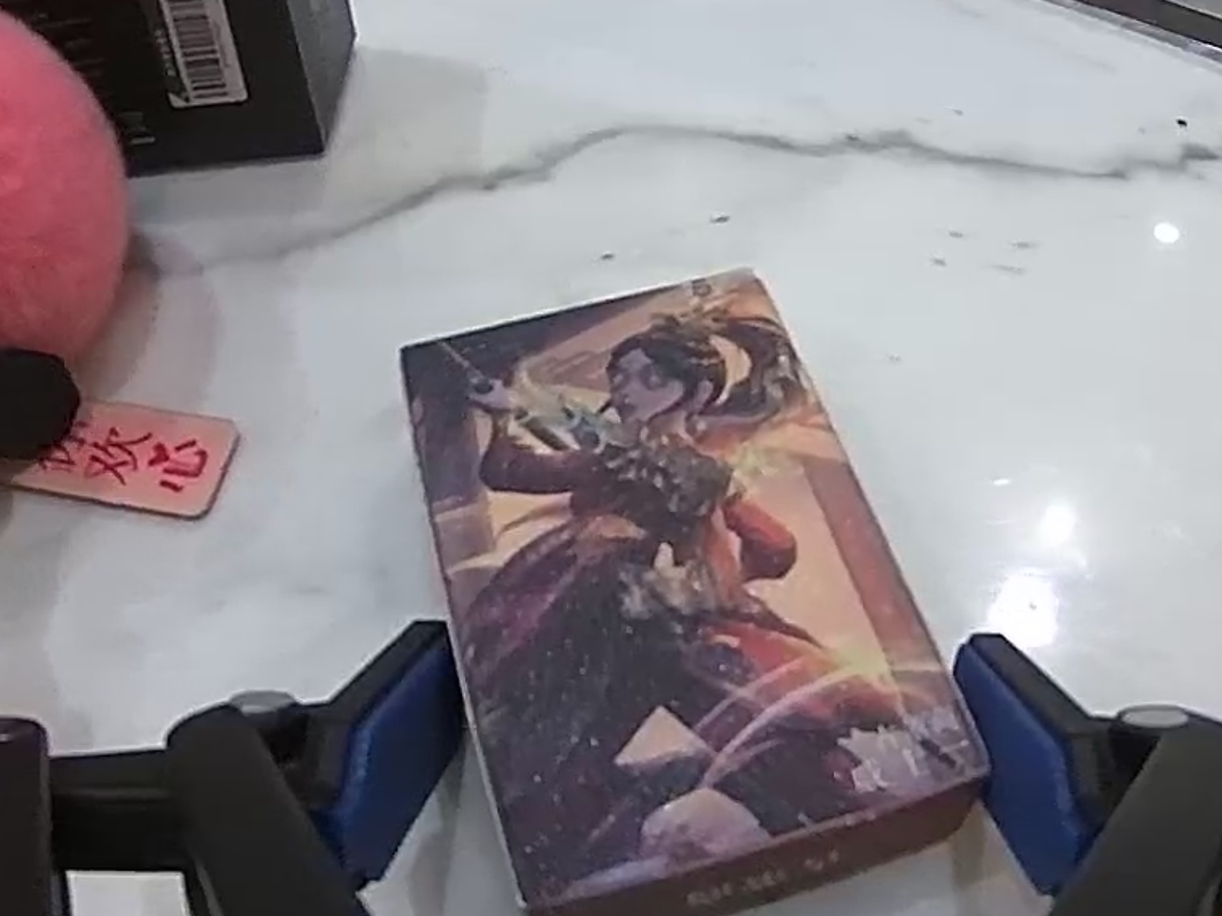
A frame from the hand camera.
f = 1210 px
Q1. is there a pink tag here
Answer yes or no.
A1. Yes

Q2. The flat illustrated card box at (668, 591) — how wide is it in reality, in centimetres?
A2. 4.9 centimeters

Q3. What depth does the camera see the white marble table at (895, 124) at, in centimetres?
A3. 25.0 centimeters

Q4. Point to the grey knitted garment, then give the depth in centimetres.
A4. The camera can't see the grey knitted garment from here.

